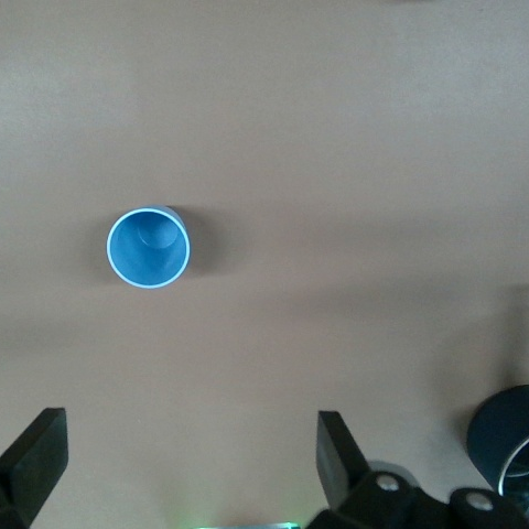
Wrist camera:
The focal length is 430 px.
Depth aside, aligning with the brighter blue cup @ column 149, row 241 needs a move of 3.0 in to the left and 1.9 in up.
Only counting the approach direction, the brighter blue cup @ column 149, row 241 is forward of the fingertip plane by 13.9 in.
